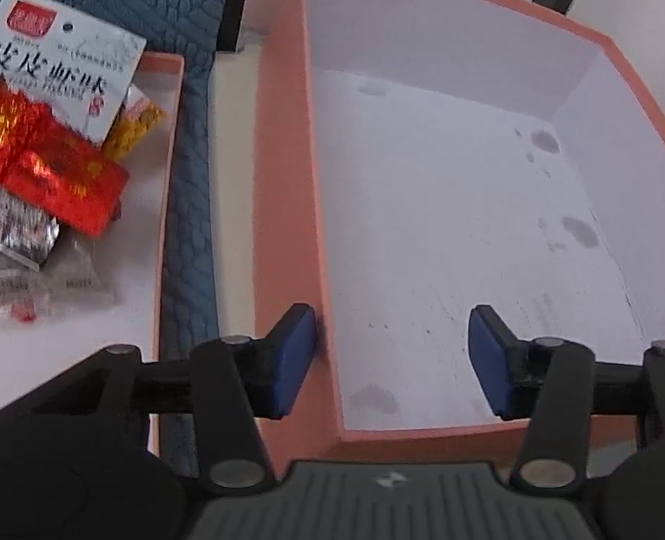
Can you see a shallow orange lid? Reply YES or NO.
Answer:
YES.
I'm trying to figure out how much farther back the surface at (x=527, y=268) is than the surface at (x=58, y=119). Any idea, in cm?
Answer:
Around 6.8 centimetres.
